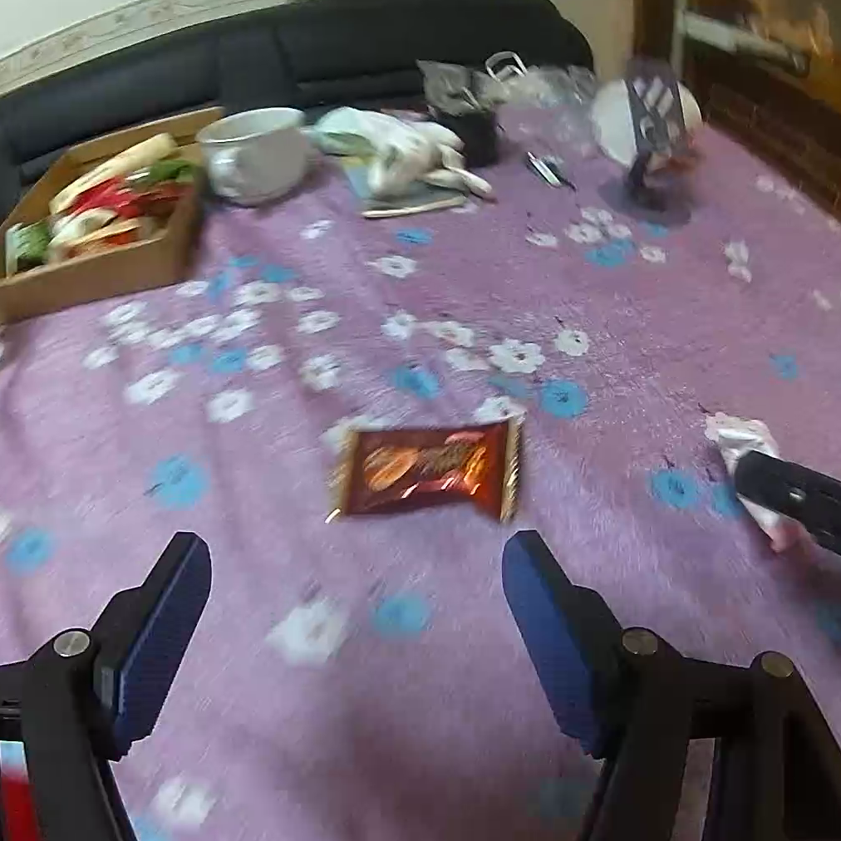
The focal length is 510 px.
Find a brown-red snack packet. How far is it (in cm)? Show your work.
Position in the image: (427, 471)
Opposite edges: (339, 466), (516, 468)
Apparent size = √((516 − 339)² + (468 − 466)²) = 177 px
Real size ≈ 7.4 cm
Distance from the camera = focal length × real size ÷ apparent size = 510 × 7.4 ÷ 177 = 21.3 cm
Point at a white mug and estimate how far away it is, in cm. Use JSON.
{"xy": [257, 151], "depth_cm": 35.4}
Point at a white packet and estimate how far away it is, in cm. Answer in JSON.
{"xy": [739, 434], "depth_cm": 19.0}
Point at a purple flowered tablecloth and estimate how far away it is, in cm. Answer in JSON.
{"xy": [298, 691], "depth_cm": 15.7}
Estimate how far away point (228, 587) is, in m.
0.186
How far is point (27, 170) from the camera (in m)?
1.087
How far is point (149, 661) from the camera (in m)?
0.074
